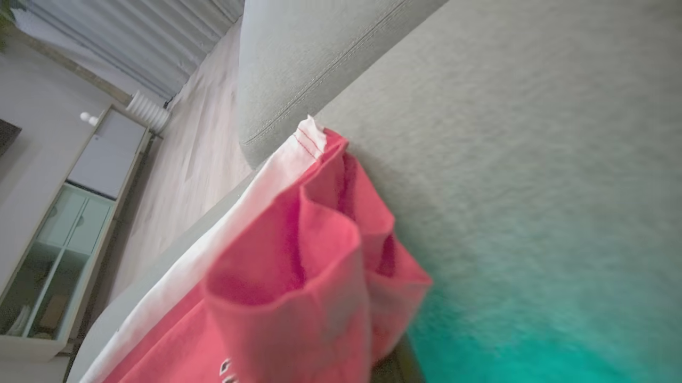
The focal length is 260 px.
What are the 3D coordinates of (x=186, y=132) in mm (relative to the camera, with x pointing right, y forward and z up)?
(-1229, 2066, 640)

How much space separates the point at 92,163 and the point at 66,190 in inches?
11.80

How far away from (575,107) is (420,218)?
0.07 meters

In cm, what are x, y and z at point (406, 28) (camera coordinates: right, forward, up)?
(7.5, 29.5, 21.0)

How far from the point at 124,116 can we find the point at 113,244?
1.16 m

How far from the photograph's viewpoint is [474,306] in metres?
0.08

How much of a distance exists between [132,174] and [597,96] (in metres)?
2.78

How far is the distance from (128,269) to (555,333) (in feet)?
6.84

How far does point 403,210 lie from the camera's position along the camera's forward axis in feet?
0.38

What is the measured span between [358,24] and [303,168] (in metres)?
0.26

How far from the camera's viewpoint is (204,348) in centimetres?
13.0

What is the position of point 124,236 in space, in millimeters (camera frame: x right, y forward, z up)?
(-1643, 1952, -187)

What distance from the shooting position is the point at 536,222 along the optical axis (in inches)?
3.27

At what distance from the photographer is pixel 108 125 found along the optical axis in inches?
83.51

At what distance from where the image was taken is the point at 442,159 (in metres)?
0.12

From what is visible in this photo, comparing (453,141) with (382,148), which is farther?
(382,148)

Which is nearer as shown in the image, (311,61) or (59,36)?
(311,61)

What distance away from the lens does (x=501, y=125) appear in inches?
4.12

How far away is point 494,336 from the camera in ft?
0.26

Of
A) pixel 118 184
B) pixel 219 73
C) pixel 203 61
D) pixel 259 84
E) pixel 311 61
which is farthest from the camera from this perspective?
pixel 203 61

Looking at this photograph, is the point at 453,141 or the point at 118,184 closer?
the point at 453,141

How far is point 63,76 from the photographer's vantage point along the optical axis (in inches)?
90.62

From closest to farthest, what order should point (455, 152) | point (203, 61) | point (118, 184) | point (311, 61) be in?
point (455, 152)
point (311, 61)
point (118, 184)
point (203, 61)
